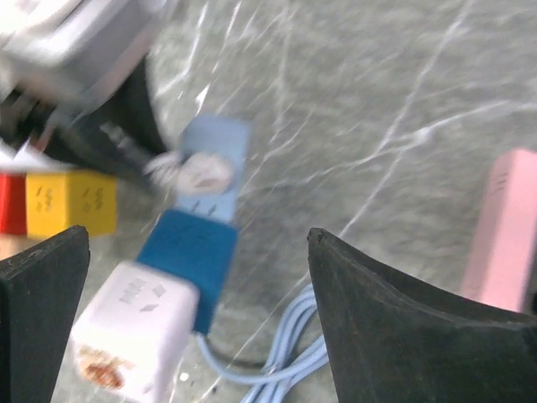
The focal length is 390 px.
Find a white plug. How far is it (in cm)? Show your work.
Position in the image: (132, 328)
Edge pixels: (84, 310), (183, 351)
Apparent size = √((183 - 84)² + (351 - 310)²) = 107 px
Actual size ≈ 6.2 cm
Distance from the camera = focal length × actual size / apparent size = 390 × 6.2 / 107 = 22.6 cm
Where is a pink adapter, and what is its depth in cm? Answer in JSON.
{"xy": [501, 261], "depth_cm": 29.9}
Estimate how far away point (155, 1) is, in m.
0.128
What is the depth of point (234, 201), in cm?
29.4
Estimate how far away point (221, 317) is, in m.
0.382
